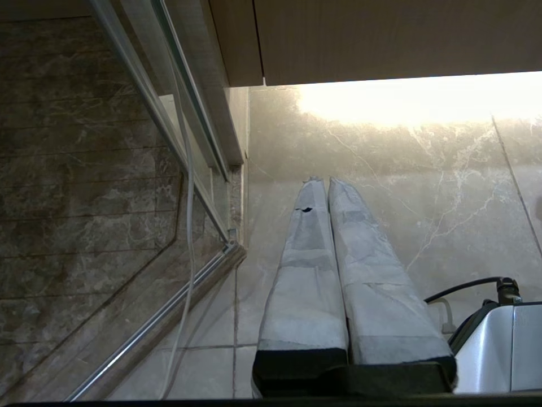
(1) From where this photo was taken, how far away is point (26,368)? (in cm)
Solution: 55 cm
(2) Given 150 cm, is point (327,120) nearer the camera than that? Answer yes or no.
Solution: yes
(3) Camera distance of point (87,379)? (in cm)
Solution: 53 cm
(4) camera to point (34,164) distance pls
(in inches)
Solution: 28 in
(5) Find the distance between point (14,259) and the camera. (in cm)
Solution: 62 cm
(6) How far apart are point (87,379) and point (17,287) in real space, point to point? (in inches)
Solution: 8 in
